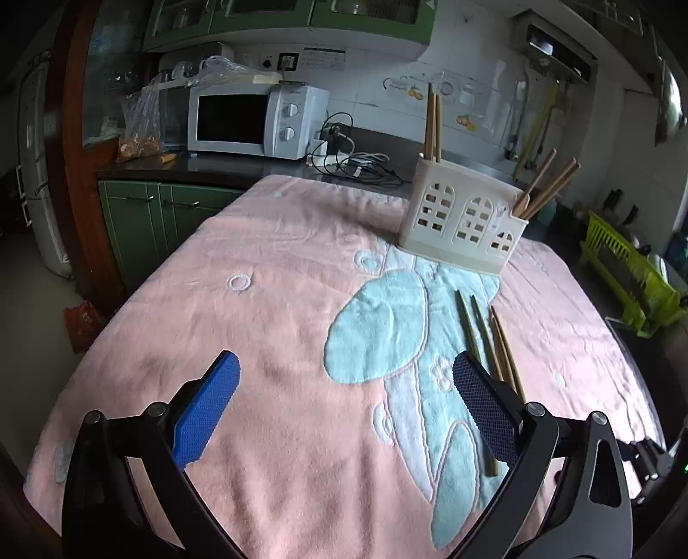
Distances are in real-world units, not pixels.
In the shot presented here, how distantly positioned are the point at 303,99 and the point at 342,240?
1.739 ft

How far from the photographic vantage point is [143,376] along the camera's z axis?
0.160m

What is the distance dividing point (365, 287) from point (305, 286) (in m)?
0.069

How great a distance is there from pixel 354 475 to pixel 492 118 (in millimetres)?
1257

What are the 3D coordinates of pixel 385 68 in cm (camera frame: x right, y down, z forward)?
(15.6, -84.2, 81.3)

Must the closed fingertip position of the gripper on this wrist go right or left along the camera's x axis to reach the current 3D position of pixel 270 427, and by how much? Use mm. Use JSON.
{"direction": "left", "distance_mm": 54}

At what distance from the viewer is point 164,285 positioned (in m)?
0.245

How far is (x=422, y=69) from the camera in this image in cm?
79.2

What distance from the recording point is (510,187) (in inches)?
14.09

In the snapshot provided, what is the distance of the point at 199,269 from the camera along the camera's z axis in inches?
10.90

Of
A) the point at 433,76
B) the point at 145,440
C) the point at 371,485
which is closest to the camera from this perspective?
the point at 145,440

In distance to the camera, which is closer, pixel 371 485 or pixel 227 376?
pixel 227 376

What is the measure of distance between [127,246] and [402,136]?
1226 millimetres

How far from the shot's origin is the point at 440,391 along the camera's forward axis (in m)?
0.213

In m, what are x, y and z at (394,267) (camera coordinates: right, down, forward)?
(0.066, -0.015, 0.358)

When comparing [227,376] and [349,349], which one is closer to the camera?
[227,376]

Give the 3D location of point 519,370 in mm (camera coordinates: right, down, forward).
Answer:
(196, 105, 240)

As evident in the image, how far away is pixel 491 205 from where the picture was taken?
0.328 meters

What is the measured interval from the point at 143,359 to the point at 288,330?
5.52 inches

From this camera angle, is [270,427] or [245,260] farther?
[245,260]

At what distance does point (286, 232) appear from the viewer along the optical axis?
376mm

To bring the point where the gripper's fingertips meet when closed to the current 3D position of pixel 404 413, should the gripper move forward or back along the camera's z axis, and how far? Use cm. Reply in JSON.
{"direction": "forward", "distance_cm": 6.0}

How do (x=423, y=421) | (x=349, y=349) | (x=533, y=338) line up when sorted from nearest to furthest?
(x=423, y=421)
(x=349, y=349)
(x=533, y=338)

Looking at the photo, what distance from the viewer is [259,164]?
0.718 meters

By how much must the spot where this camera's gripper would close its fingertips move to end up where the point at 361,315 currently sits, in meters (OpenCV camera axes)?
(0.015, 0.004, 0.141)

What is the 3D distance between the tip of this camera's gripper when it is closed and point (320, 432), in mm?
86

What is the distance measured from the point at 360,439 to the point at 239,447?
8.7cm
